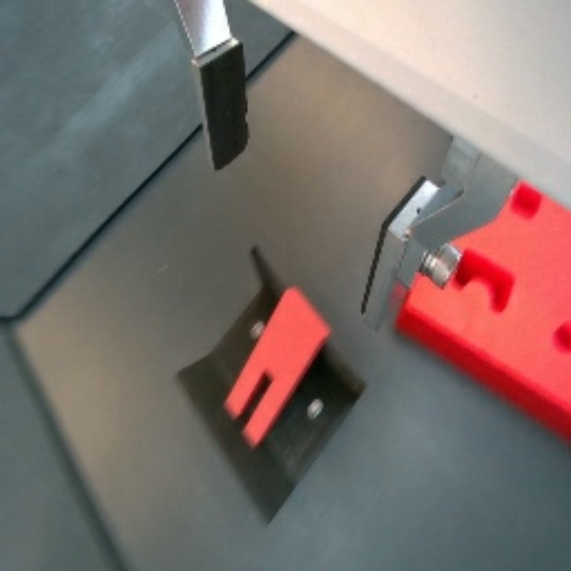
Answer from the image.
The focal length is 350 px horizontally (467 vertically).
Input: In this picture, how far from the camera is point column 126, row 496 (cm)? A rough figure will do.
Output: ~31 centimeters.
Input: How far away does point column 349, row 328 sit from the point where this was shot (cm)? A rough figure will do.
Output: ~33 centimeters.
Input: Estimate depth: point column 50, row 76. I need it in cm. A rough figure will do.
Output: ~34 centimeters.
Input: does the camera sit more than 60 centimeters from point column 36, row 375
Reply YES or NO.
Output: NO.
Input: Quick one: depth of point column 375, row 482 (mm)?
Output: ~295 millimeters.
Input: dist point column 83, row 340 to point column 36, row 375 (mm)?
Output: ~54 millimeters.
